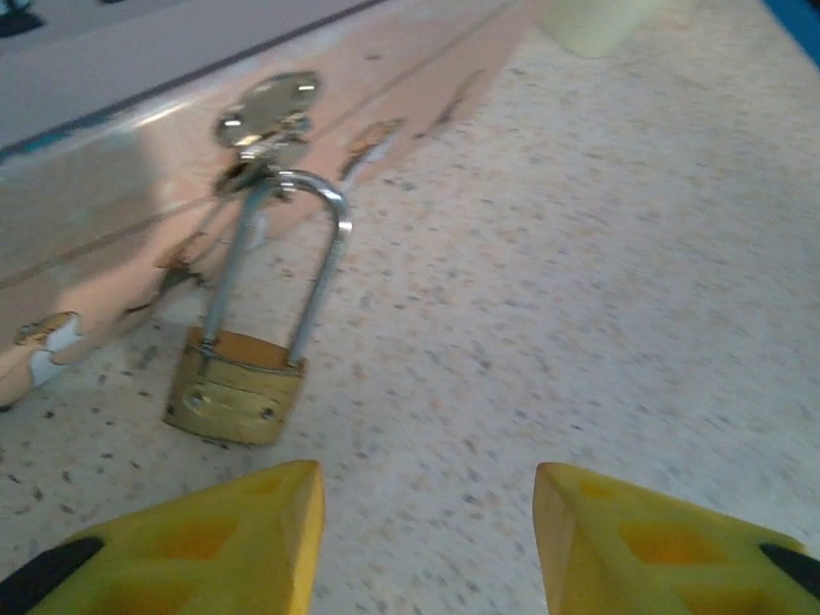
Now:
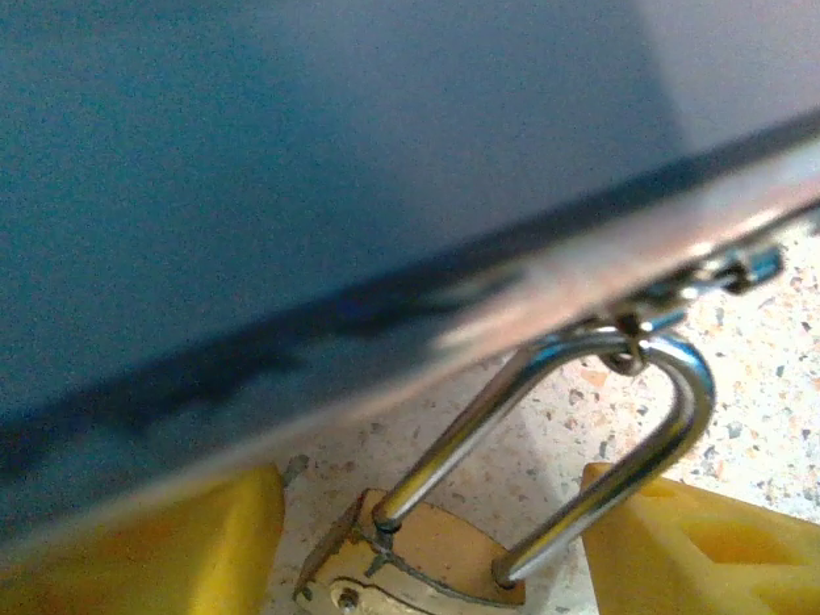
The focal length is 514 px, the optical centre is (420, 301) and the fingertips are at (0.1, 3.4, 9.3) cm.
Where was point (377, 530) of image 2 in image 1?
[201, 344]
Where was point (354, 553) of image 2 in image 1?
[190, 362]
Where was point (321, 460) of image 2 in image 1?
[165, 346]
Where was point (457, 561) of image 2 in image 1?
[258, 356]
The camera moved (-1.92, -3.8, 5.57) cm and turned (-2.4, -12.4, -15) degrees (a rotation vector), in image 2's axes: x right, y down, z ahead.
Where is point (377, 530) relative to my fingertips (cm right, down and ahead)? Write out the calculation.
Same point in image 1: (201, 344)
Lens distortion: small
Without the rotation = (201, 344) rotated by (2.4, 12.4, 15) degrees = (321, 280)
Disparity in y = 280 - 530 = -250 px
Pixels from centre = 280 - 301 = -21 px
Depth = (focal length · move down - pixels from centre · move ahead) / disparity = (514 · (-3.8) - (-21) · 5.57) / (-250) = (-1953.2 - (-116.97)) / (-250) = -1836.23 / (-250) = 7.3 cm
Right of the camera = (x - centre x) · depth / focal length = (377 - 420) · 7.3 / 514 = -0.6 cm
Down from the camera = (y - centre y) · depth / focal length = (530 - 301) · 7.3 / 514 = 3.3 cm
From the fingertips = (right, down, depth) - fingertips = (-0.6, 3.3, 7.3) - (0.1, 3.4, 9.3) = (-0.7, -0.1, -2.0) cm
Would the fingertips close on that exact spot? maybe
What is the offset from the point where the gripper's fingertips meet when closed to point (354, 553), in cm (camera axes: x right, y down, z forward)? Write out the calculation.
Same point in image 1: (190, 362)
Lens distortion: small
Without the rotation = (190, 362) rotated by (2.4, 12.4, 15) degrees = (308, 294)
Disparity in y = 294 - 553 = -259 px
Pixels from centre = 294 - 301 = -7 px
Depth = (focal length · move down - pixels from centre · move ahead) / disparity = (514 · (-3.8) - (-7) · 5.57) / (-259) = (-1953.2 - (-38.99)) / (-259) = -1914.21 / (-259) = 7.4 cm
Right of the camera = (x - centre x) · depth / focal length = (354 - 420) · 7.4 / 514 = -1.0 cm
Down from the camera = (y - centre y) · depth / focal length = (553 - 301) · 7.4 / 514 = 3.6 cm
From the fingertips = (right, down, depth) - fingertips = (-1.0, 3.6, 7.4) - (0.1, 3.4, 9.3) = (-1.1, 0.2, -1.9) cm
Would the fingertips close on that exact spot? yes
